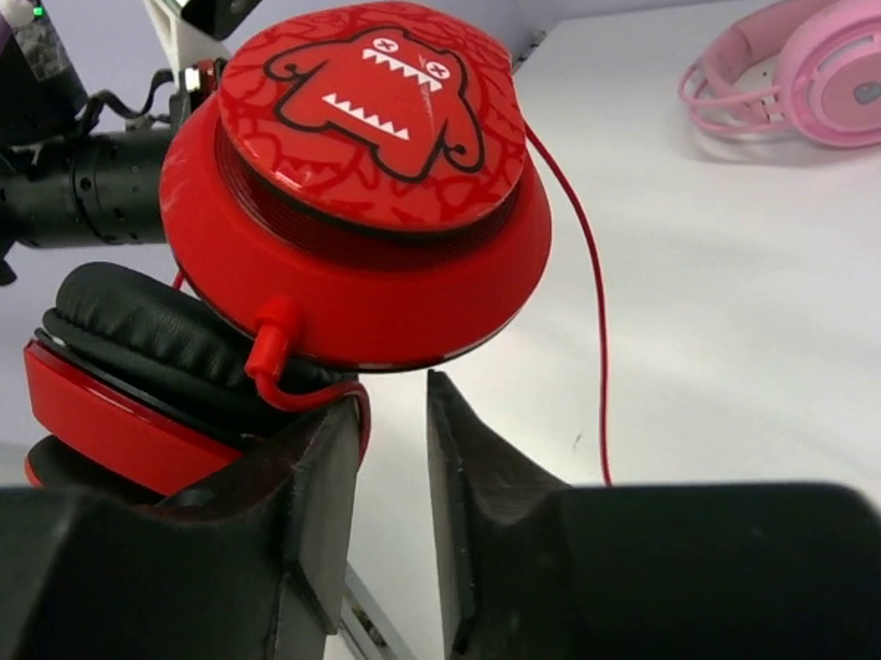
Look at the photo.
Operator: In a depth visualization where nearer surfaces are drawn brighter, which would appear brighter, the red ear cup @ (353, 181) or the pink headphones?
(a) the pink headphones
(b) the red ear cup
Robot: b
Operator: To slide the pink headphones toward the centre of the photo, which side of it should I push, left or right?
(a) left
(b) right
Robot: b
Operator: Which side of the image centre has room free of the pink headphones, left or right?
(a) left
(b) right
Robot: a
